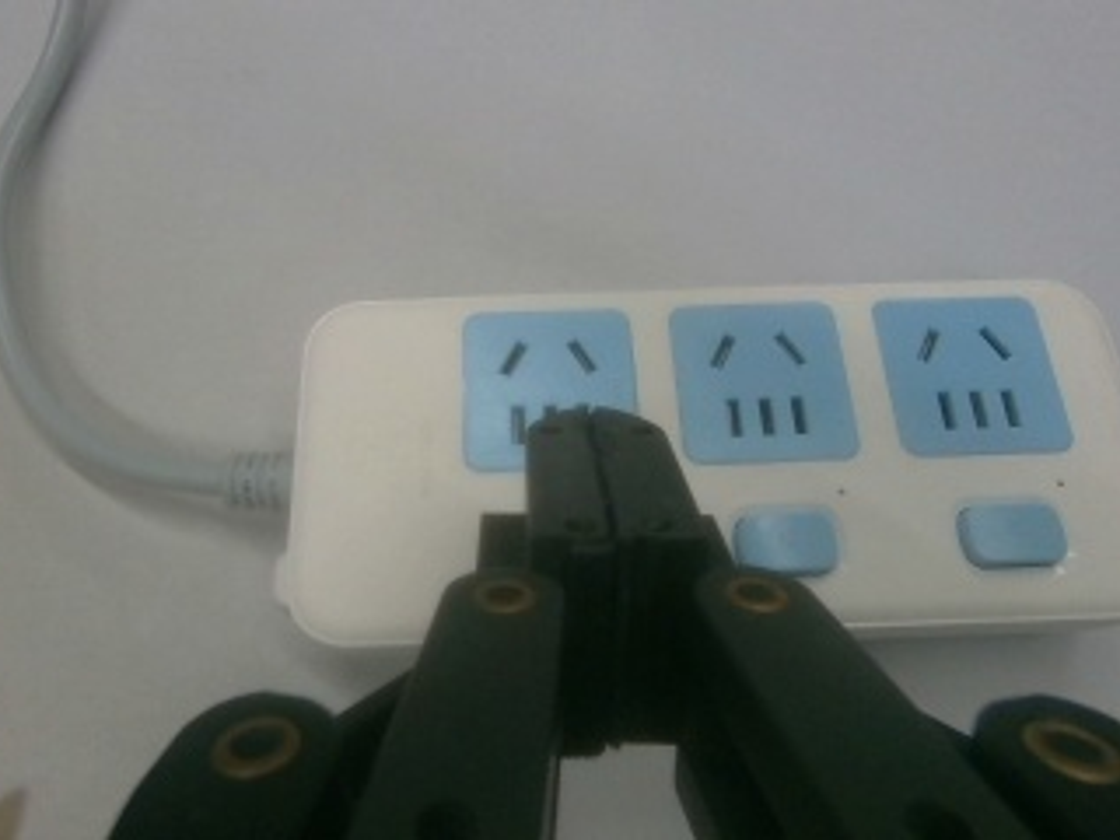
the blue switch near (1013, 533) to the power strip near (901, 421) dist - 27 millimeters
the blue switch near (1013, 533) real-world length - 18 millimeters
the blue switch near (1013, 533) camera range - 137 millimeters
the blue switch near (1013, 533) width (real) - 11 millimeters
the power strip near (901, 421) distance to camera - 147 millimeters
